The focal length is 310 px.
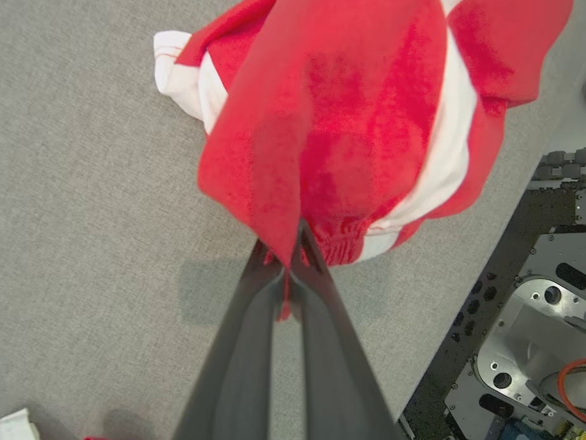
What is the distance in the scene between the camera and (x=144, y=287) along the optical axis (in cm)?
20.9

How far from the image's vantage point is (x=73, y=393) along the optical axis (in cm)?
21.5

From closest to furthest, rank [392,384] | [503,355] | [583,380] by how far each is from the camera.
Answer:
[392,384] < [583,380] < [503,355]

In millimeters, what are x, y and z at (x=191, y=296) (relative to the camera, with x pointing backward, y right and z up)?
(-212, -70, -53)

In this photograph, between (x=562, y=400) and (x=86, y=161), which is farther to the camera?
(x=562, y=400)

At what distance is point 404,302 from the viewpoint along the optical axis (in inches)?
9.25

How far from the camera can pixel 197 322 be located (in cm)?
21.5

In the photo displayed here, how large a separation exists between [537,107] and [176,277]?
287 mm

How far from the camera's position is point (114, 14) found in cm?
19.2

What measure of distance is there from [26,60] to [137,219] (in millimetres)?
137

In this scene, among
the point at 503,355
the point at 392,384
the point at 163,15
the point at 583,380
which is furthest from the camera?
the point at 503,355

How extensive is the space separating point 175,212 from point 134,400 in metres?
0.141

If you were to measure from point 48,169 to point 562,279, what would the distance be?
61.1 cm

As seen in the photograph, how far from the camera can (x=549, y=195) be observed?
1.499 feet

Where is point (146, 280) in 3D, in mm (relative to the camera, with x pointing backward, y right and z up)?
(-208, -100, -42)

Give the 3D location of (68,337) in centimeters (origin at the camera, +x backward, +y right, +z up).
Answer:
(-21.0, -16.0, -8.4)

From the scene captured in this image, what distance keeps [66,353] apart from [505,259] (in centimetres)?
55.0

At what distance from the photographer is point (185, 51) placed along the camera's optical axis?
17.6 centimetres

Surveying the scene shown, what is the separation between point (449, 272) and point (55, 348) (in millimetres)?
293

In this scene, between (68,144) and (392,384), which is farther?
(392,384)

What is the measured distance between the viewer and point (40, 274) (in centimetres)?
20.5

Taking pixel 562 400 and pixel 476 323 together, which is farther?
pixel 476 323

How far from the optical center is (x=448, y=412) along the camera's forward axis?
466 millimetres
